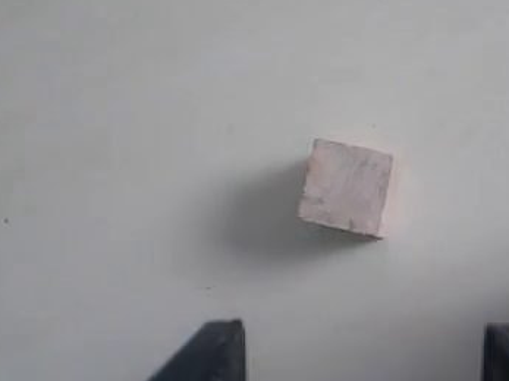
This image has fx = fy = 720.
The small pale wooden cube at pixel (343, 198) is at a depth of 32.5 centimeters.
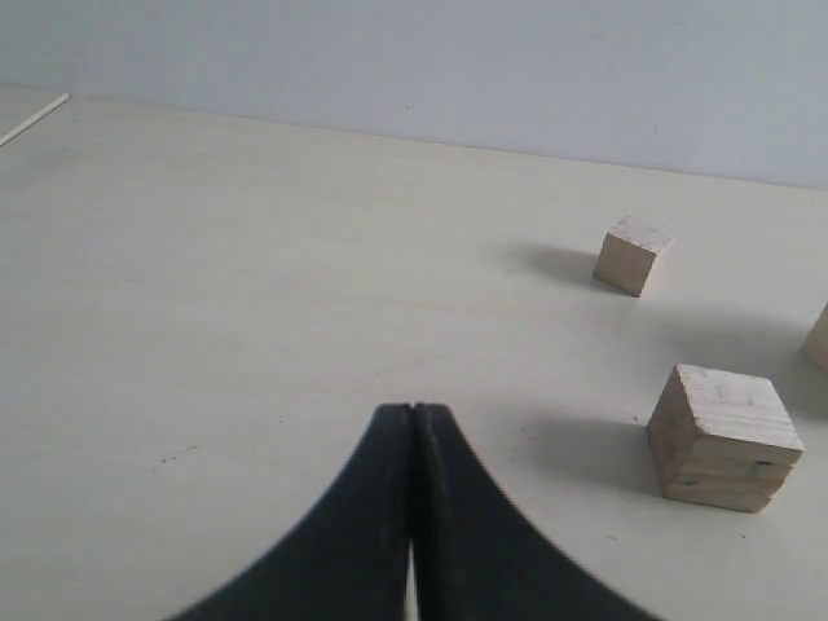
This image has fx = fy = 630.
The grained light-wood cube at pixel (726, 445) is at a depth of 30.4 centimeters.
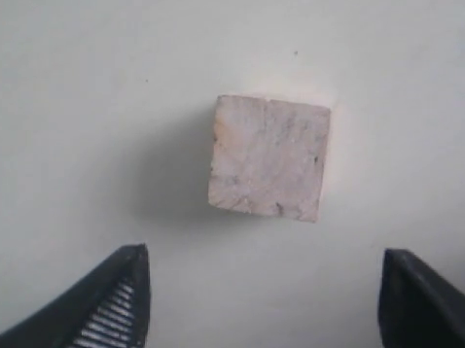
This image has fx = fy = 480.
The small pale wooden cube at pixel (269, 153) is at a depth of 15.5 centimeters.
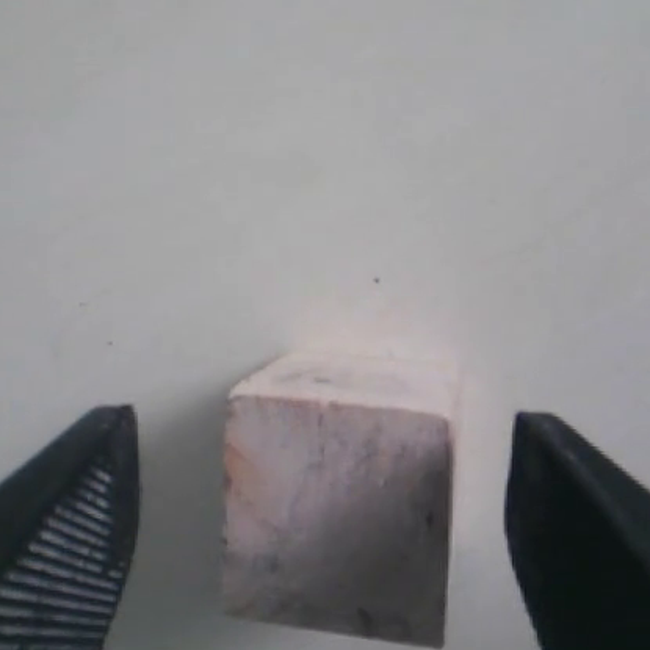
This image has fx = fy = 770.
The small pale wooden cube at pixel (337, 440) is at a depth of 12.4 centimeters.
